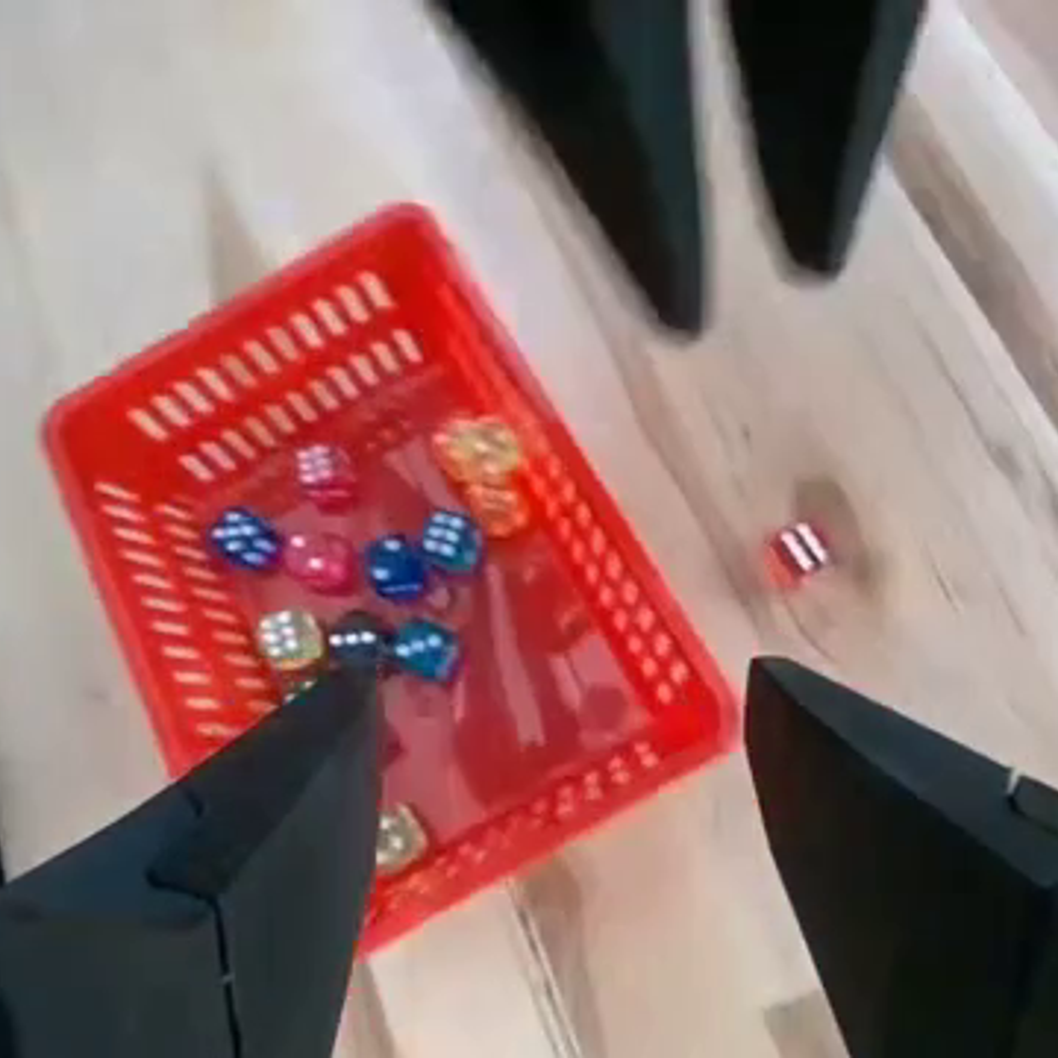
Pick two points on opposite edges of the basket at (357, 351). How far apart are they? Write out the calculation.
Real size ≈ 15.2 cm
Opposite edges: (207, 317), (528, 861)
Apparent size = √((528 - 207)² + (861 - 317)²) = 632 px
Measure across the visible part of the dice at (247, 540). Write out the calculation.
Real size ≈ 2.0 cm
Opposite edges: (218, 521), (277, 560)
Apparent size = √((277 - 218)² + (560 - 521)²) = 71 px
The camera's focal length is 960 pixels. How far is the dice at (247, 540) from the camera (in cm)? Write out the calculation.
Distance from the camera = focal length · real size / apparent size = 960 · 2.0 / 71 = 27.0 cm
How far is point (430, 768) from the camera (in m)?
0.26
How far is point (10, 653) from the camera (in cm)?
29.0
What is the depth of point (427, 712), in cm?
25.9
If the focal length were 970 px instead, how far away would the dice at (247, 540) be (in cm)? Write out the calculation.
Distance from the camera = focal length · real size / apparent size = 970 · 2.0 / 71 = 27.3 cm
